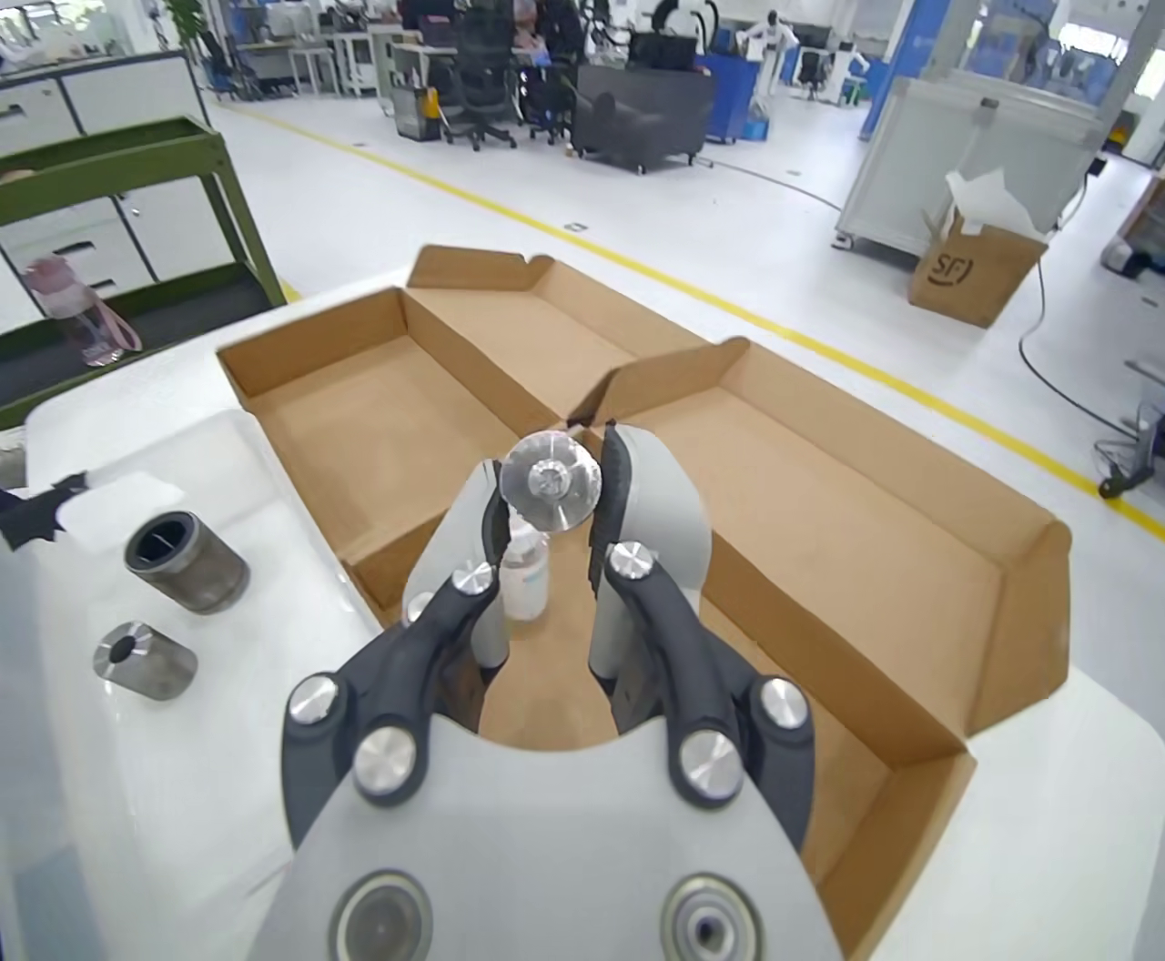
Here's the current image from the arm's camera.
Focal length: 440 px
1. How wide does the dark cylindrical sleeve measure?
5 cm
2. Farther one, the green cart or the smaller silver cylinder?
the green cart
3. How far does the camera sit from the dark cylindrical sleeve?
29 cm
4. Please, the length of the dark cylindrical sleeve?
8 cm
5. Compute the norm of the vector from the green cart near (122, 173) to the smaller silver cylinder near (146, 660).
76 cm
